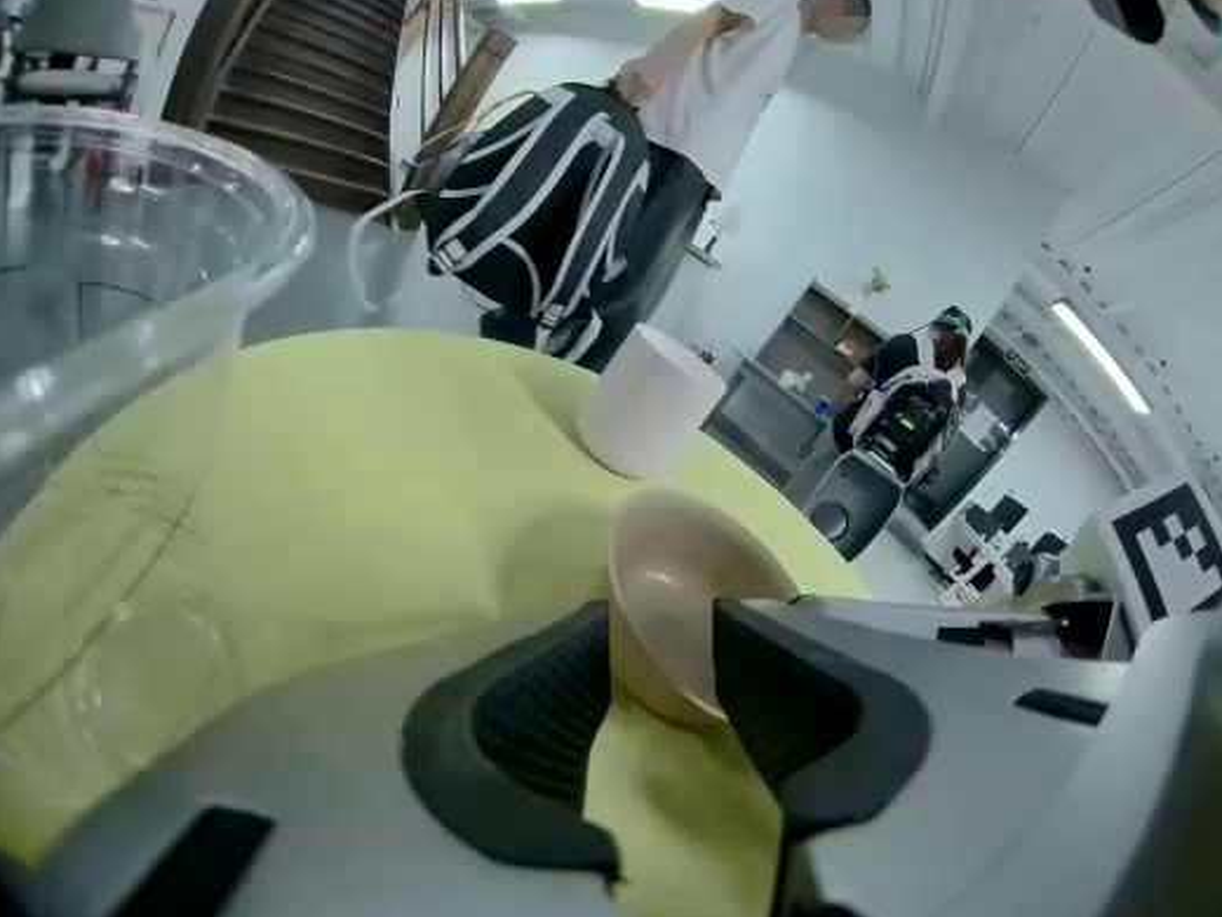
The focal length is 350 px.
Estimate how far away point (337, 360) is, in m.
0.162
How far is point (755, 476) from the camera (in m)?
0.441
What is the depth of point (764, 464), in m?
2.111
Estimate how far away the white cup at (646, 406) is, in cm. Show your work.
Physical span ≈ 7.5 cm
Opposite edges: (600, 374), (689, 436)
Span in pixels = sqrt((689 - 600)^2 + (436 - 374)^2) = 108 px
Distance = focal length * physical span / span in pixels = 350 * 7.5 / 108 = 24.3 cm
